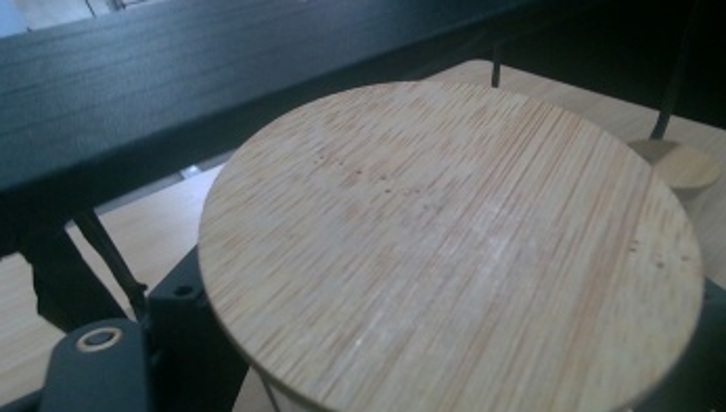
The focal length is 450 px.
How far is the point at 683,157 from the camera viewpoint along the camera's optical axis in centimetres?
33.1

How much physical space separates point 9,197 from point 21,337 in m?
0.319

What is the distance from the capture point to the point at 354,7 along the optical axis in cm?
23.8

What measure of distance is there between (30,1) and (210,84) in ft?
14.357

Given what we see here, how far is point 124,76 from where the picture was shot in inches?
7.32

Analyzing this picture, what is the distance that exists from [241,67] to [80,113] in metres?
0.059

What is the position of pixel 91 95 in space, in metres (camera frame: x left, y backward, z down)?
(0.103, -0.174, -0.042)

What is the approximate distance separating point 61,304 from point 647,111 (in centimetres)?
62.5

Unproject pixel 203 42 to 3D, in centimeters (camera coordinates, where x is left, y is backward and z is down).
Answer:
(7.4, -21.3, -7.6)

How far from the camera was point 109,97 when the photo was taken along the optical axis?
0.169m

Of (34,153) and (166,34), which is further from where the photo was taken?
(166,34)

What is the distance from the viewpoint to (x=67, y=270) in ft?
0.473

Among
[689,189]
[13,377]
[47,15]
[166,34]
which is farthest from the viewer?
[47,15]

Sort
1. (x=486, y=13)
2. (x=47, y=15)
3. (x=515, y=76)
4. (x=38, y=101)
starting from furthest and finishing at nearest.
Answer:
(x=47, y=15) > (x=515, y=76) > (x=486, y=13) > (x=38, y=101)

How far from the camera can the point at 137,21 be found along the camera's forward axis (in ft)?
0.851

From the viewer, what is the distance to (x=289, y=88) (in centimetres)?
16.3

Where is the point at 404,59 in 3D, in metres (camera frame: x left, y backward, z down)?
(-0.018, -0.188, -0.061)

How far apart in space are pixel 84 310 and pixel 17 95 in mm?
94

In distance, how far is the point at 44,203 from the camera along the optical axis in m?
0.131

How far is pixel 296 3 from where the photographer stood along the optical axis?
0.846 feet

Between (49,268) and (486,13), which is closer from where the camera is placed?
(49,268)

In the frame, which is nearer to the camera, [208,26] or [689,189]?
[208,26]

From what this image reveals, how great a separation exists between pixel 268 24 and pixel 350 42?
0.193ft
